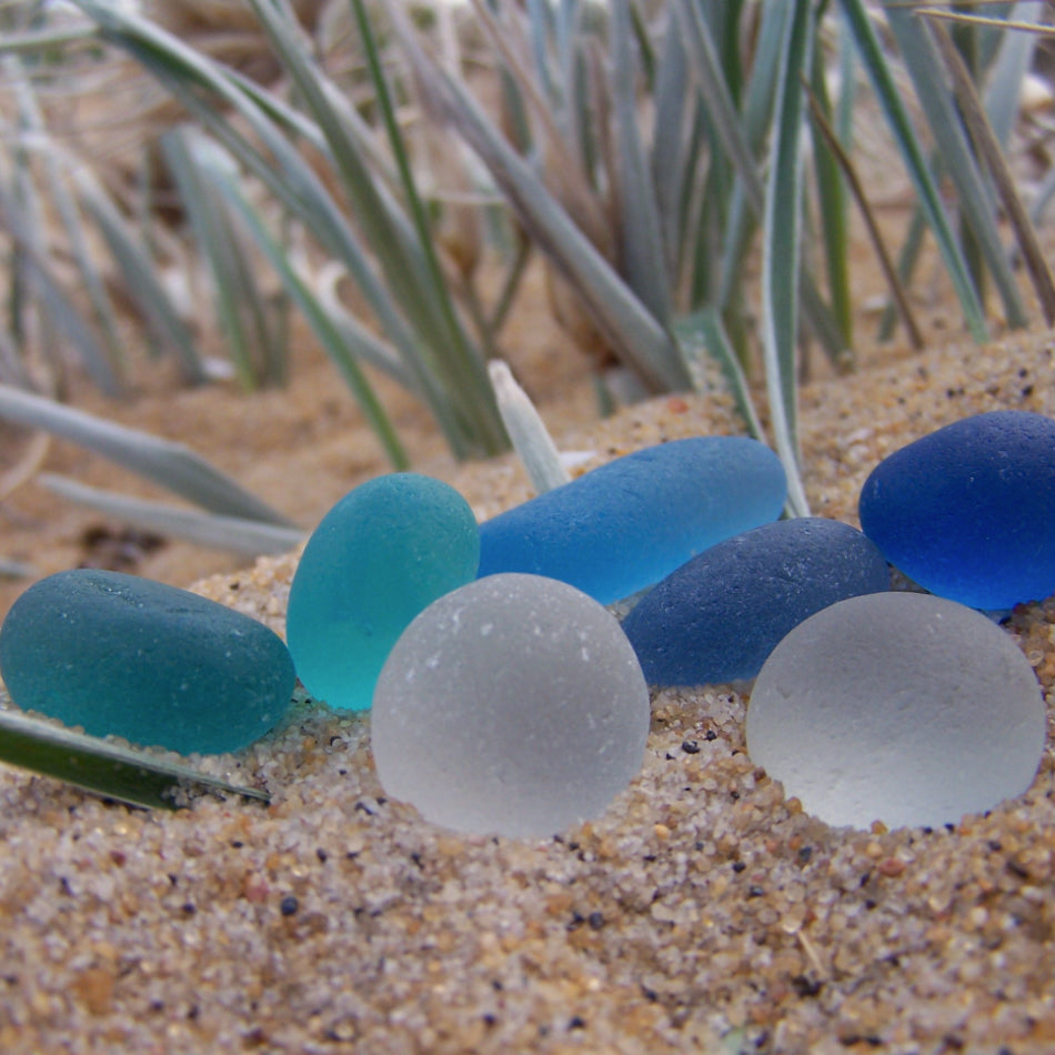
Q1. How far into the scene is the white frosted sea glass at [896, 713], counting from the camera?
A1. Approximately 0.100 m

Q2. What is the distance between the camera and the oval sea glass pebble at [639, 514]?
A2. Approximately 0.122 m

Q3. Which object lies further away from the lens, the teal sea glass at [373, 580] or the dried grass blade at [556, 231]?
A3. The dried grass blade

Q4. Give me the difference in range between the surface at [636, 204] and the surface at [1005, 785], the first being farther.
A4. Approximately 0.073 m

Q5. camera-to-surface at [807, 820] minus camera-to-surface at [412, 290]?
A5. Approximately -0.078 m

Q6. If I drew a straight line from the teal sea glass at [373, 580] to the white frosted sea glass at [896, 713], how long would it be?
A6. Approximately 0.038 m

